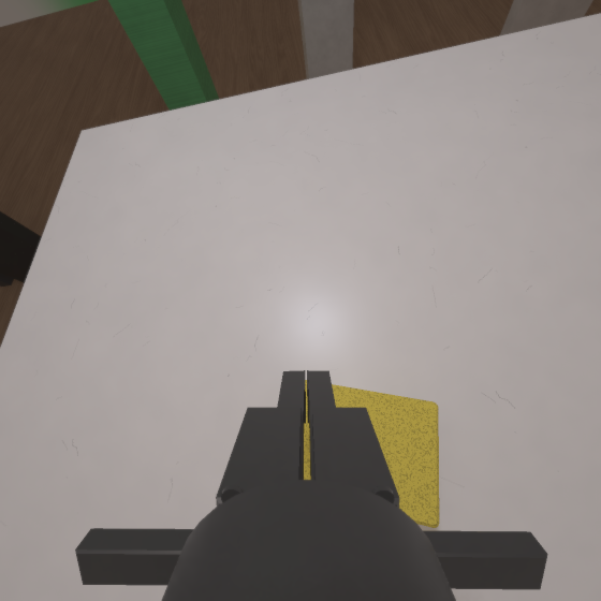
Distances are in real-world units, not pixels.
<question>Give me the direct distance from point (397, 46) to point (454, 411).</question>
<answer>around 2473 mm</answer>
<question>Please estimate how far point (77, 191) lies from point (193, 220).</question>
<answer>around 201 mm</answer>
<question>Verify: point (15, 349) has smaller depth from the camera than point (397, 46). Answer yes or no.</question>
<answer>yes</answer>
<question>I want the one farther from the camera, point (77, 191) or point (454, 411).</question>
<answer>point (77, 191)</answer>
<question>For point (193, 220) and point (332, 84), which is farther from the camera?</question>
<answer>point (332, 84)</answer>
